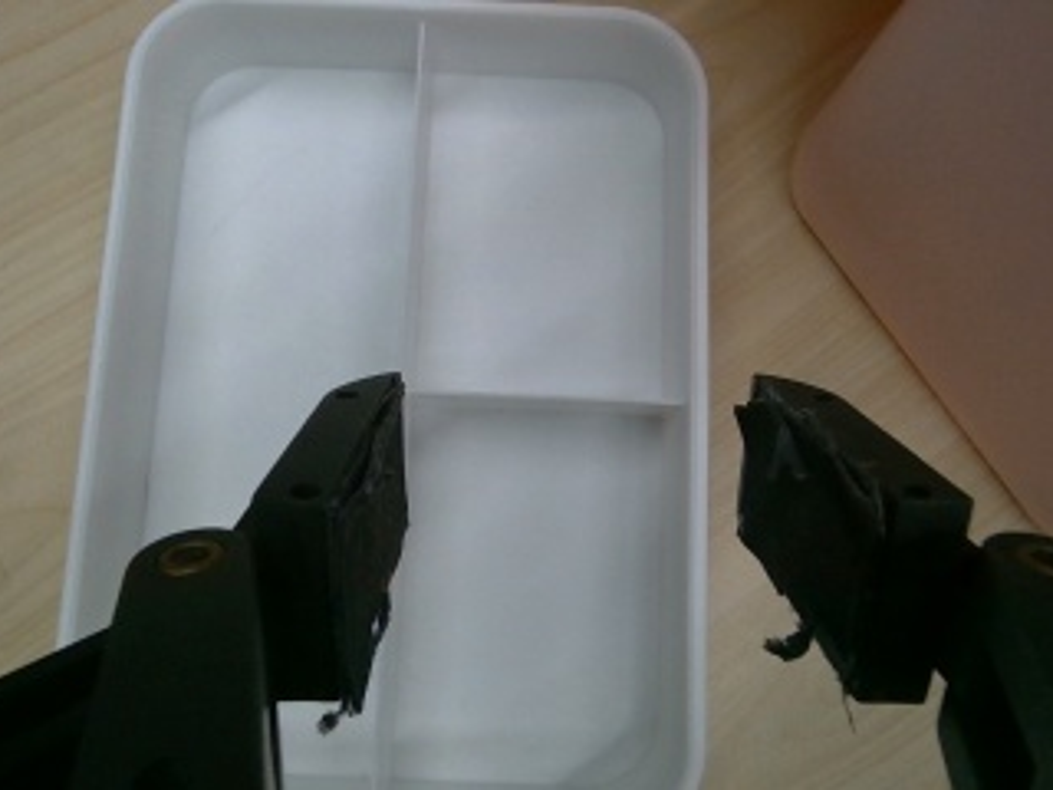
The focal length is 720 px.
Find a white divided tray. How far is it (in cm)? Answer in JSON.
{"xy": [146, 199], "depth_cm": 20.6}
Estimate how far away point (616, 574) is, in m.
0.201
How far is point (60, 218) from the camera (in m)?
0.213
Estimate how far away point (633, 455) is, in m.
0.206
